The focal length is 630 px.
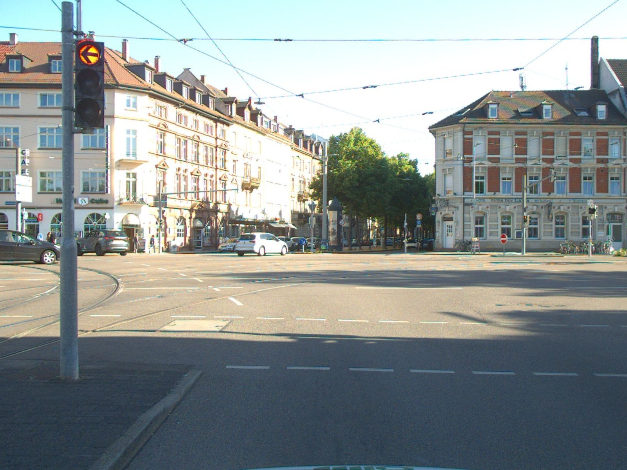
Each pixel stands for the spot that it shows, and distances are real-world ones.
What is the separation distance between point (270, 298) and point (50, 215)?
49528mm

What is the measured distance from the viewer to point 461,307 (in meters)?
12.8

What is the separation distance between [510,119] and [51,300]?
5112cm

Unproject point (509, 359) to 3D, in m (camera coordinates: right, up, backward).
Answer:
(2.39, -1.45, -7.69)

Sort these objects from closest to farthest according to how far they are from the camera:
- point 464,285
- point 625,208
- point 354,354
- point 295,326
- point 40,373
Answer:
point 40,373 → point 354,354 → point 295,326 → point 464,285 → point 625,208

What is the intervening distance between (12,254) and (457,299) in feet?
69.6

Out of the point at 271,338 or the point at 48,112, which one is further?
the point at 48,112

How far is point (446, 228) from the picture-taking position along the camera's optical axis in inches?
2330

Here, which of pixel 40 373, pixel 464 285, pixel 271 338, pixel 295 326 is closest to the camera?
pixel 40 373

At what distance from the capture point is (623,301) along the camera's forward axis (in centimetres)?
1403

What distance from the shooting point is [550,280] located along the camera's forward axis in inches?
761

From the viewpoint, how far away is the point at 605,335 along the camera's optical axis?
9628 mm

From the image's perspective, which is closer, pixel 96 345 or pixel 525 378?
pixel 525 378

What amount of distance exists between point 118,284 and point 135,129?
4365cm

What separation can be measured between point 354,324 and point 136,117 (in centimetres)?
5248

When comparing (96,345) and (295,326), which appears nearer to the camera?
(96,345)

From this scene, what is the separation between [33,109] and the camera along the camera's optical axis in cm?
5766

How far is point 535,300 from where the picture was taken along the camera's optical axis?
14102 mm

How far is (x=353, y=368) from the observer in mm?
7108

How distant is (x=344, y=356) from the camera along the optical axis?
7744 millimetres

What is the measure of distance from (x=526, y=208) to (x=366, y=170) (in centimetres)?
1800

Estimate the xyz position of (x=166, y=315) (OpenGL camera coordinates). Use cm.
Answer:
(-254, -132, -1103)

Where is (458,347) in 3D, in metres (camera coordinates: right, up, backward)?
(1.95, -1.44, -8.45)
